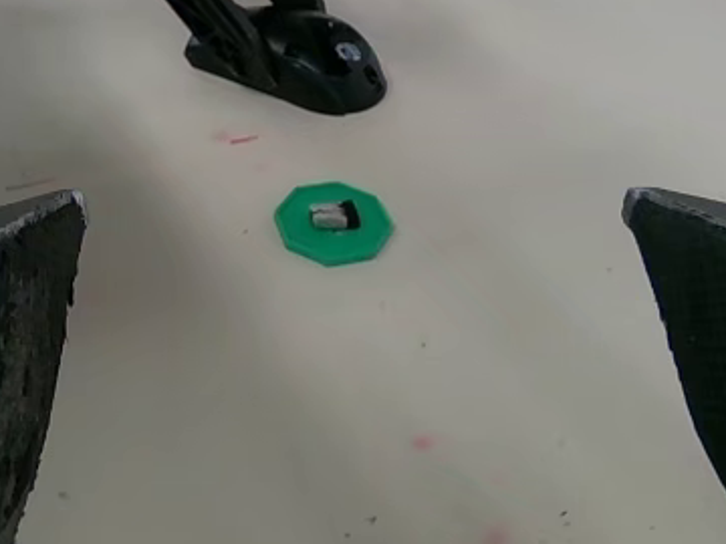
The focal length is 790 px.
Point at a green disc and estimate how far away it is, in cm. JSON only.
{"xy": [327, 246], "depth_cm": 30.8}
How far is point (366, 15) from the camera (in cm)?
47.2
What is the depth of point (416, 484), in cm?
23.0
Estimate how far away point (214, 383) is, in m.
0.256
